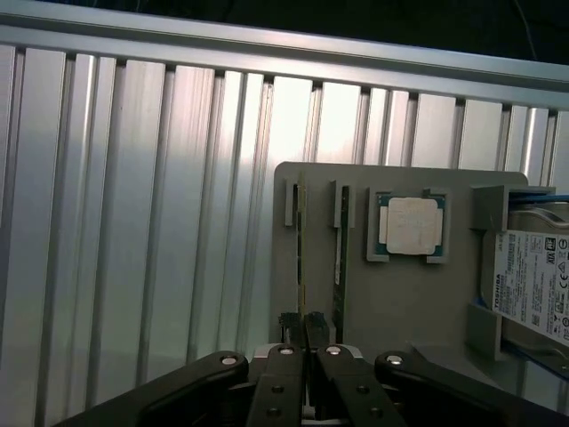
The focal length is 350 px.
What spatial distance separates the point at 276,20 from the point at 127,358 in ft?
3.571

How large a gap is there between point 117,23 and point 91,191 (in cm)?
13.7

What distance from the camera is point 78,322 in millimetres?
283

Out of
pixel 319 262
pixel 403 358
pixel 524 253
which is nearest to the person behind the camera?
pixel 403 358

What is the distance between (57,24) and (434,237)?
34.5 centimetres

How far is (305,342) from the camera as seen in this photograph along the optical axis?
125 millimetres

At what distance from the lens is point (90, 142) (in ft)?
0.927

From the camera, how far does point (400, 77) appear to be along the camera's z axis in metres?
0.287

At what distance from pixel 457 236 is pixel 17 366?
14.69 inches

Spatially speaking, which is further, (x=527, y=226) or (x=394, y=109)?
(x=394, y=109)

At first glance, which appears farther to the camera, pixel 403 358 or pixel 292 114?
pixel 292 114

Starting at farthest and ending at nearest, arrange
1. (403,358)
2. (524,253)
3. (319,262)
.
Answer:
1. (319,262)
2. (524,253)
3. (403,358)

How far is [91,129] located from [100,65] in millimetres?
52

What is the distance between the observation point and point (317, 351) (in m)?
0.111

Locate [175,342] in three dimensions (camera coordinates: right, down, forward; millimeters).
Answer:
(-88, 101, 284)

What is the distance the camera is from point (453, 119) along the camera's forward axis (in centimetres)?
29.0

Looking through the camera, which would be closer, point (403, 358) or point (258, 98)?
point (403, 358)

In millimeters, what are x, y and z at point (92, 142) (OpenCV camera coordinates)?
(-156, -61, 283)

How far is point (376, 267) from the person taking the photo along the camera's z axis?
0.280 metres

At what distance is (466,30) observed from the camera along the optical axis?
3.704 feet

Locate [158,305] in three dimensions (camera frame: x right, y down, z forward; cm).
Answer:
(-10.2, 7.1, 28.4)

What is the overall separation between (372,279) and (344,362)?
7.35 inches

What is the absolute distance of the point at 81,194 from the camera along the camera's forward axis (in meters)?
0.283
